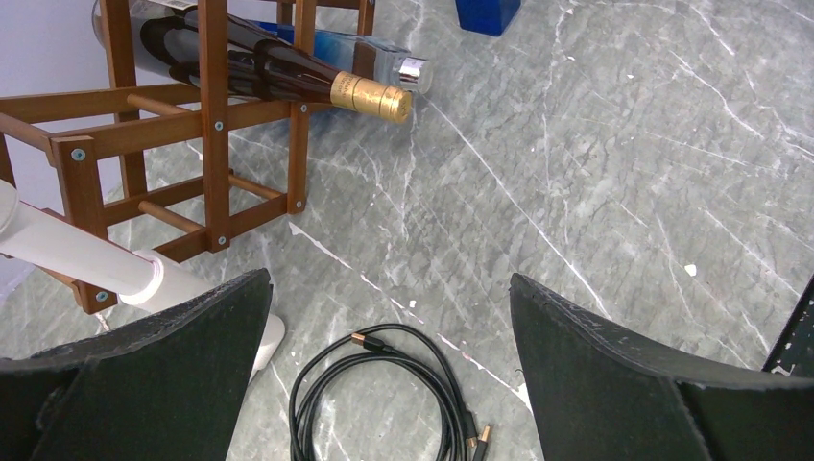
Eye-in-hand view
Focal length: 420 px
Q1. If the image were flipped left-to-right, on which side of the bottle located at x=275, y=72 would the silver cap located at x=417, y=67 be, right or left?
A) left B) right
A1. A

Q2. Poking the bottle located at x=275, y=72 so it moves toward the image's vertical centre line: left or right side?
A) left B) right
A2. A

